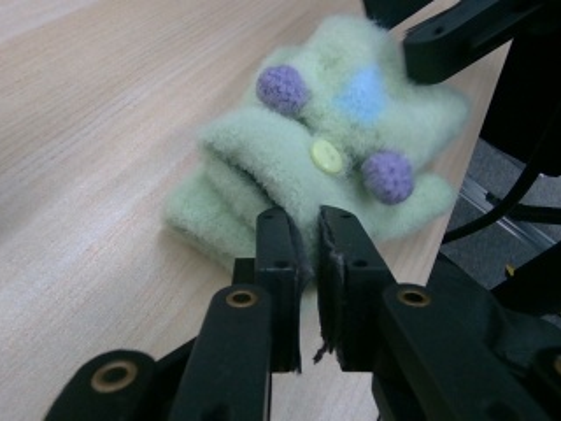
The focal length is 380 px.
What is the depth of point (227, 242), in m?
0.098
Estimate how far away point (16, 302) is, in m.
0.106
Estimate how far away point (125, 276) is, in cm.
12.0
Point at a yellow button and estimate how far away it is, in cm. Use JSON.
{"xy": [328, 162], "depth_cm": 11.0}
